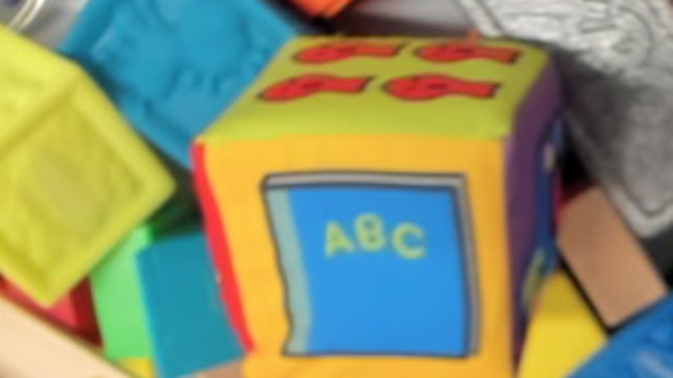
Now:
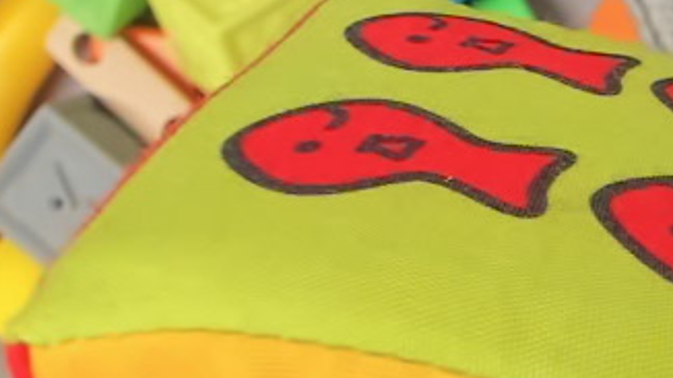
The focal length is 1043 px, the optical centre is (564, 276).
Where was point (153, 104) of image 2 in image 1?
out of view
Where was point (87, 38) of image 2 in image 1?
out of view
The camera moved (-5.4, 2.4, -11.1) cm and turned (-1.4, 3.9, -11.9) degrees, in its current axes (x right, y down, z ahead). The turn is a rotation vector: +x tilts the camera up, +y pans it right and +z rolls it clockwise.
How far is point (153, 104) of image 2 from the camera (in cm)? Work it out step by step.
Same point in image 1: out of view, so can't triangulate
Estimated depth ≈ 44.8 cm
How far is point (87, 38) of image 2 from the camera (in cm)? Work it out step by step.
Same point in image 1: out of view, so can't triangulate
Estimated depth ≈ 45.5 cm
